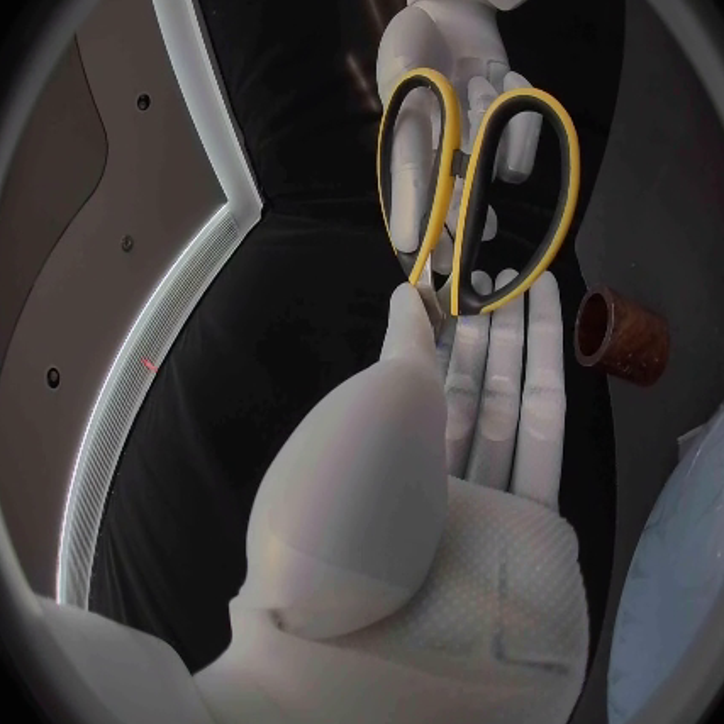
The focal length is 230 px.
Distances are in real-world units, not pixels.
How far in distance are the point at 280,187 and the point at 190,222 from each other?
1.851 feet

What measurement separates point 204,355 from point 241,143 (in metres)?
1.035

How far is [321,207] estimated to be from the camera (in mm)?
1160

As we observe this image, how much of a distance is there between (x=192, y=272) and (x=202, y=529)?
1052mm

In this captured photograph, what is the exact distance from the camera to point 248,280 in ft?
3.600

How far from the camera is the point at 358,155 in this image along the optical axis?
90.2 centimetres

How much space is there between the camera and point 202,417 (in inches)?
31.35

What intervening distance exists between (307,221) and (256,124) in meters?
0.567

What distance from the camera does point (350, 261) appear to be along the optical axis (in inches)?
37.35

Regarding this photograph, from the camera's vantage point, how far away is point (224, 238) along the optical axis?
1190 millimetres

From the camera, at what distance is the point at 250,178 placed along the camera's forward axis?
1.208 metres

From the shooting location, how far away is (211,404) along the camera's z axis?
0.816 meters

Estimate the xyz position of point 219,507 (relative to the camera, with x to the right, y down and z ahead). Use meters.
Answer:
(-0.475, 0.387, 0.630)

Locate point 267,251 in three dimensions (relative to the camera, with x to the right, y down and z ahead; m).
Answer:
(-0.531, -0.484, 1.164)

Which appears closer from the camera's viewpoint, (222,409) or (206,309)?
(222,409)

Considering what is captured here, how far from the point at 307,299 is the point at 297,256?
0.887 feet

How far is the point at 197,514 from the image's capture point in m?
0.632

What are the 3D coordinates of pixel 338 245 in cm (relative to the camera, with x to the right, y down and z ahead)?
(-11.5, -43.6, 101.8)

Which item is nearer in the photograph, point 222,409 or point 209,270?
point 222,409

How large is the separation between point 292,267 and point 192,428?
0.725 m

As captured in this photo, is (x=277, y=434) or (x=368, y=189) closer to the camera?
(x=277, y=434)
